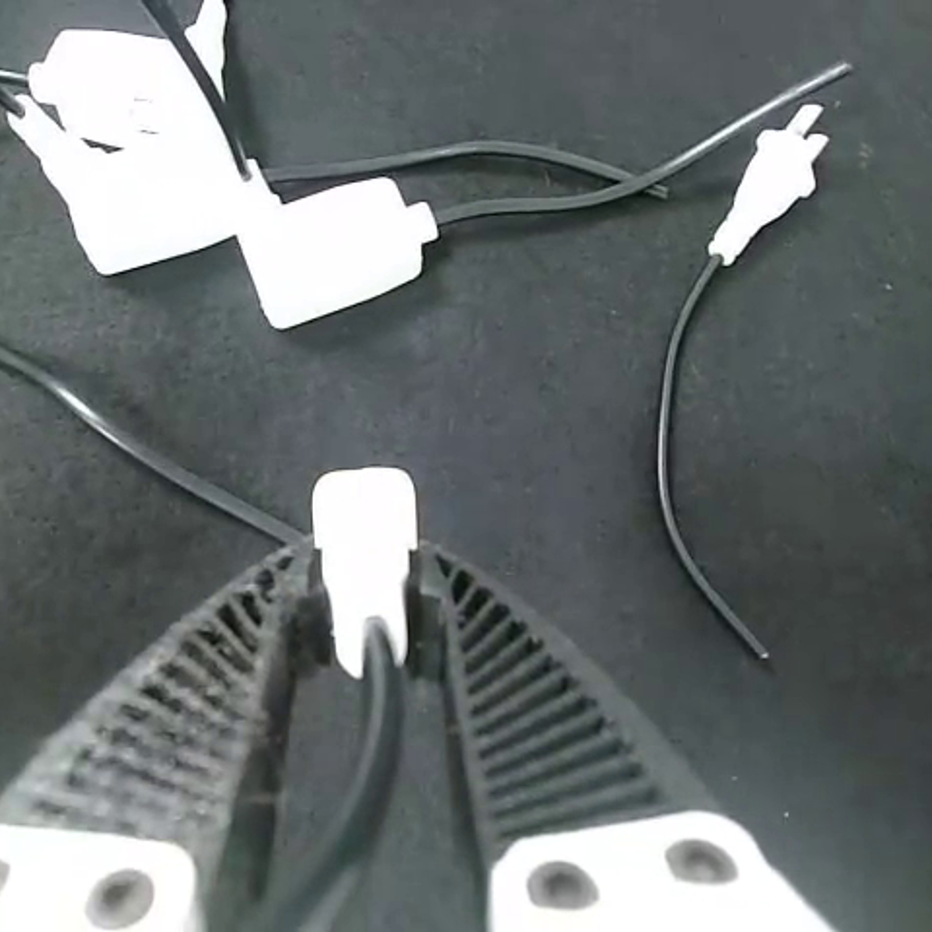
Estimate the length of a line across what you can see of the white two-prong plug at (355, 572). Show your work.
Actual span ≈ 1.2 cm
Edges: (323, 575), (408, 569)
Apparent span = √((408 − 323)² + (575 − 569)²) = 85 px
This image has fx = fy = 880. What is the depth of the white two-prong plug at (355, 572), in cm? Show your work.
Depth = focal length × actual span ÷ apparent span = 880 × 1.2 ÷ 85 = 12.4 cm
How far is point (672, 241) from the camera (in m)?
0.270
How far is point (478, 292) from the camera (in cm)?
26.7
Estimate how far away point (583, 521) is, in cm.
24.5
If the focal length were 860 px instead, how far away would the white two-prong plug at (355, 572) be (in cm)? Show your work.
Depth = focal length × actual span ÷ apparent span = 860 × 1.2 ÷ 85 = 12.1 cm
